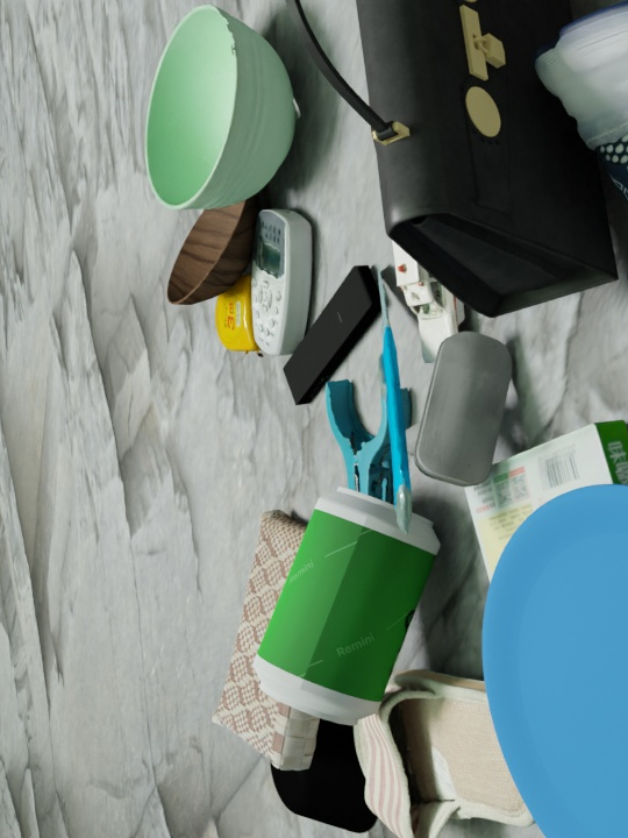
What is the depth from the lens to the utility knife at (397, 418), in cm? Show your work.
Edges: (384, 280), (404, 532)
Physical size parallel to the image plane: about 15.8 cm
Apparent size = sqrt((404 - 384)^2 + (532 - 280)^2) = 253 px
Focal length: about 1070 px
Depth = focal length * physical size / apparent size = 1070 * 15.8 / 253 = 66.8 cm
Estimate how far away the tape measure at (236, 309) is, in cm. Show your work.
Edges: (243, 275), (251, 352)
Physical size parallel to the image plane: about 6.5 cm
Apparent size = sqrt((251 - 243)^2 + (352 - 275)^2) = 77 px
Depth = focal length * physical size / apparent size = 1070 * 6.5 / 77 = 90.3 cm
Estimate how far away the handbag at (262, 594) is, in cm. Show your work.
Edges: (305, 523), (251, 747)
Physical size parallel to the image plane: about 18.5 cm
Apparent size = sqrt((305 - 251)^2 + (747 - 523)^2) = 230 px
Depth = focal length * physical size / apparent size = 1070 * 18.5 / 230 = 86.1 cm
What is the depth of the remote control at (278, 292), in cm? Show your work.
Edges: (284, 209), (278, 355)
Physical size parallel to the image plane: about 11.5 cm
Apparent size = sqrt((284 - 278)^2 + (355 - 209)^2) = 146 px
Depth = focal length * physical size / apparent size = 1070 * 11.5 / 146 = 84.3 cm
